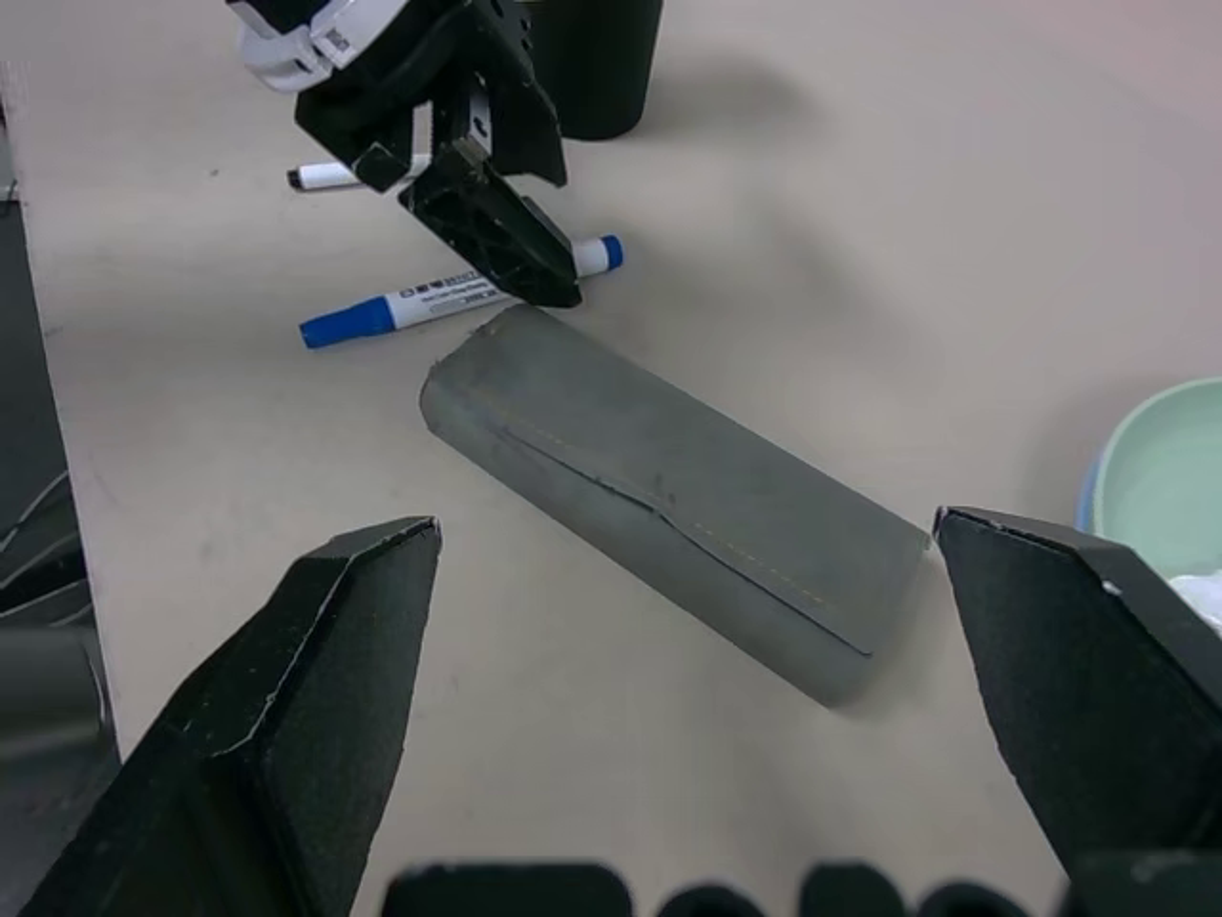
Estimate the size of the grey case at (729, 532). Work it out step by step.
Real size: about 15.8 cm
Endpoints: (441, 361), (891, 628)
Size in the image = sqrt((891 - 441)^2 + (628 - 361)^2) = 523 px
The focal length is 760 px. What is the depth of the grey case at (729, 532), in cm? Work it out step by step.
Distance = focal length * real size / size in the image = 760 * 15.8 / 523 = 23.0 cm
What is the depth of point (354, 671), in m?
0.074
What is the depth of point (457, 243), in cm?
24.4
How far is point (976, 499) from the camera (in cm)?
24.5
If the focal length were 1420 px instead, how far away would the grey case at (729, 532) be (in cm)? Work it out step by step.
Distance = focal length * real size / size in the image = 1420 * 15.8 / 523 = 42.9 cm
